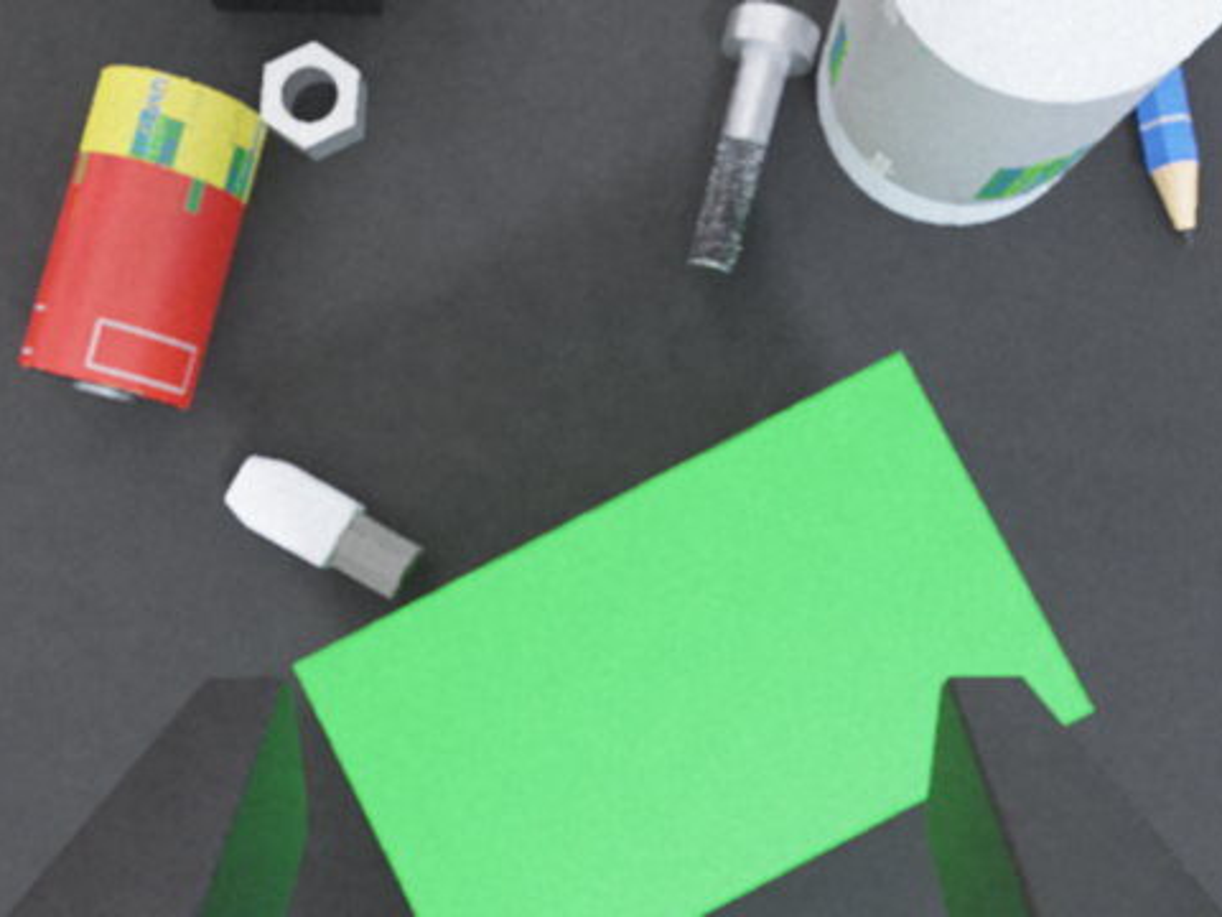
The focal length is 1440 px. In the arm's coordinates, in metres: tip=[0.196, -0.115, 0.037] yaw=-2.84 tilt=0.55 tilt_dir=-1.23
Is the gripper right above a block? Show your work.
Block: pixel (688, 673)
Where the gripper would land: (631, 672)
Offset right in the picture ≈ 0.008 m
Offset up in the picture ≈ 0.000 m
Picture right, in the arm's axes = (cos(yaw), sin(yaw)) = (cos(-2.84), sin(-2.84)) = (-0.955, -0.297)
Picture up, in the arm's axes = (-sin(yaw), cos(yaw)) = (0.297, -0.955)
Move = offset right · picture right + offset up · picture up = 0.008 · (-0.955, -0.297) + 0.000 · (0.297, -0.955) = (-0.008, -0.002) m
Goal = tip + move = (0.196, -0.115) + (-0.008, -0.002) = (0.188, -0.117) m
Distance to move = √((-0.008)² + (-0.002)²) = 0.008 m
Lined up (within 0.02 m)? 0.008 < 0.02, so yes
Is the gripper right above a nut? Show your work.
Nut: pixel (301, 75)
Where the gripper would land: (631, 672)
Offset right in the picture ≈ -0.070 m
Offset up in the picture ≈ 0.119 m
Picture right, in the arm's axes = (cos(yaw), sin(yaw)) = (cos(-2.84), sin(-2.84)) = (-0.955, -0.297)
Picture up, in the arm's axes = (-sin(yaw), cos(yaw)) = (0.297, -0.955)
Move = offset right · picture right + offset up · picture up = -0.070 · (-0.955, -0.297) + 0.119 · (0.297, -0.955) = (0.102, -0.093) m
Goal = tip + move = (0.196, -0.115) + (0.102, -0.093) = (0.298, -0.208) m
Distance to move = √(0.102² + (-0.093)²) = 0.138 m
Lined up (within 0.02 m)? 0.138 ≥ 0.02, so no
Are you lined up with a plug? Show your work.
Plug: pixel (322, 526)
Where the gripper would land: (631, 672)
Offset right in the picture ≈ -0.064 m
Offset up in the picture ≈ 0.024 m
Picture right, in the arm's axes = (cos(yaw), sin(yaw)) = (cos(-2.84), sin(-2.84)) = (-0.955, -0.297)
Picture up, in the arm's axes = (-sin(yaw), cos(yaw)) = (0.297, -0.955)
Move = offset right · picture right + offset up · picture up = -0.064 · (-0.955, -0.297) + 0.024 · (0.297, -0.955) = (0.068, -0.004) m
Goal = tip + move = (0.196, -0.115) + (0.068, -0.004) = (0.264, -0.119) m
Distance to move = √(0.068² + (-0.004)²) = 0.068 m
Lined up (within 0.02 m)? 0.068 ≥ 0.02, so no
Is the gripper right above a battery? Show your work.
Battery: pixel (143, 238)
Where the gripper would land: (631, 672)
Offset right in the picture ≈ -0.094 m
Offset up in the picture ≈ 0.078 m
Picture right, in the arm's axes = (cos(yaw), sin(yaw)) = (cos(-2.84), sin(-2.84)) = (-0.955, -0.297)
Picture up, in the arm's axes = (-sin(yaw), cos(yaw)) = (0.297, -0.955)
Move = offset right · picture right + offset up · picture up = -0.094 · (-0.955, -0.297) + 0.078 · (0.297, -0.955) = (0.113, -0.047) m
Goal = tip + move = (0.196, -0.115) + (0.113, -0.047) = (0.309, -0.162) m
Distance to move = √(0.113² + (-0.047)²) = 0.122 m
Lined up (within 0.02 m)? 0.122 ≥ 0.02, so no
